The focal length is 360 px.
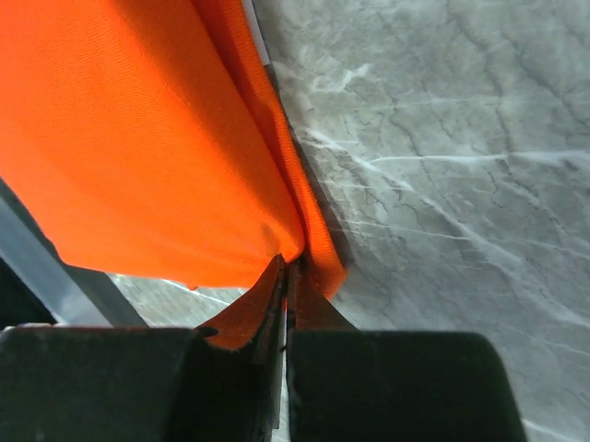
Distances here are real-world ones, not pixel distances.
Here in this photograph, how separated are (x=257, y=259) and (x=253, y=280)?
0.067 feet

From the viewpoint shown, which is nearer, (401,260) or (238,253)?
(401,260)

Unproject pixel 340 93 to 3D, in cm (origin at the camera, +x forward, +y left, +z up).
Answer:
(10.2, -1.1, 3.5)

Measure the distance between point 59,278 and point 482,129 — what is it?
546 millimetres

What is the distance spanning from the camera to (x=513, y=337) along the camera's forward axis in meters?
0.12

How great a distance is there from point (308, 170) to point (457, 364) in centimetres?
9.8

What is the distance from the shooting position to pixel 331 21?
9.2 centimetres

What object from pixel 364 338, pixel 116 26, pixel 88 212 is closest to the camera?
pixel 364 338

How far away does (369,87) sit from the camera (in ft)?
0.32

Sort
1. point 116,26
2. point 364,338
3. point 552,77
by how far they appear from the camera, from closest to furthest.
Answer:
point 364,338 → point 552,77 → point 116,26

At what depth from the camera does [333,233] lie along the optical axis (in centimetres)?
13.5

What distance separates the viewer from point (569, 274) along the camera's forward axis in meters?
0.09

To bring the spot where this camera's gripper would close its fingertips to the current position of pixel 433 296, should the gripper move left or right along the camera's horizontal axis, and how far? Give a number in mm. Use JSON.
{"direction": "right", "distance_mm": 51}

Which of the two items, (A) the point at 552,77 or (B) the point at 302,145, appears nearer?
(A) the point at 552,77

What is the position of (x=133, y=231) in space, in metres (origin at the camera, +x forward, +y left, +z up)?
(0.175, 0.082, -0.006)

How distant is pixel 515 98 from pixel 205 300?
21.4 cm

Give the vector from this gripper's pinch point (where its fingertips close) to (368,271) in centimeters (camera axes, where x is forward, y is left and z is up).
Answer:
(-1.3, -3.0, -0.1)

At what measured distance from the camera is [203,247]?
0.16 meters

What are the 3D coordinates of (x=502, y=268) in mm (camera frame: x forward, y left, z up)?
(103, -58, -14)

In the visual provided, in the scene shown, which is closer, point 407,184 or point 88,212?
point 407,184

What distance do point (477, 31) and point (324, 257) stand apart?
0.277ft

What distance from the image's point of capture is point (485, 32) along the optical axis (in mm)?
75

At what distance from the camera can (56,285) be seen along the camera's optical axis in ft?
1.71

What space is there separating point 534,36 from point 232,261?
0.416 ft

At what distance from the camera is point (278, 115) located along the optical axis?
0.374ft

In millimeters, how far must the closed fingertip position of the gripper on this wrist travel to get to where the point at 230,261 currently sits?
27

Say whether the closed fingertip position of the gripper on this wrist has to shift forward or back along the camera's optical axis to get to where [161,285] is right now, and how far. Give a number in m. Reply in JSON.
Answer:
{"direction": "forward", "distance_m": 0.127}
